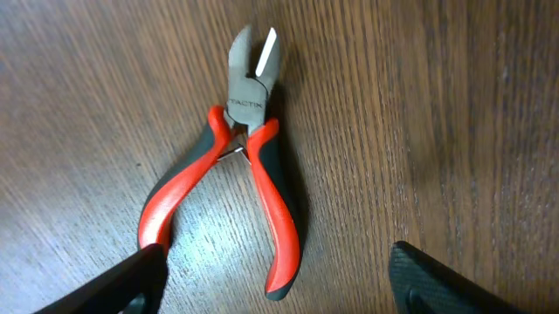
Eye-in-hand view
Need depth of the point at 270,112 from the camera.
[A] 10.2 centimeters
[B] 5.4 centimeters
[A]
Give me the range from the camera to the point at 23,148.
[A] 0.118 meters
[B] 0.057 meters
[A]
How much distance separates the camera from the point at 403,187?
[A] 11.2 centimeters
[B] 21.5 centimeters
[A]
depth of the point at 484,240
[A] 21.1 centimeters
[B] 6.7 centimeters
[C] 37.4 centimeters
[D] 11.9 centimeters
[D]
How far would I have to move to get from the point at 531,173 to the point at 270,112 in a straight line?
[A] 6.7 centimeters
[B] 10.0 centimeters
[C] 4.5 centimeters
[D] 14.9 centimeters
[B]
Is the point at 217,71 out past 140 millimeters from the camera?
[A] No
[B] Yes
[A]
